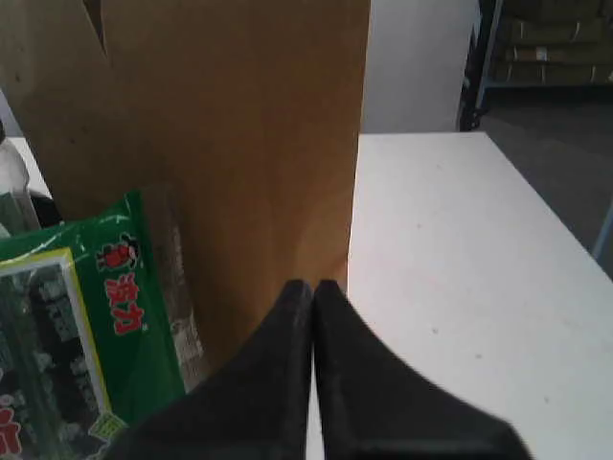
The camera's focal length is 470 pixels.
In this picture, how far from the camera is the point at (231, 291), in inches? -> 11.9 in
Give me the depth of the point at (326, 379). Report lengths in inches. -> 3.1 in
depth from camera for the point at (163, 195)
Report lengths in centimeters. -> 25.7 cm
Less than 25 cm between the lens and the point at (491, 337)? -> no
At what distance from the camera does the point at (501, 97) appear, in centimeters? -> 327.4 cm
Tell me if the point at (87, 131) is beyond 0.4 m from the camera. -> no
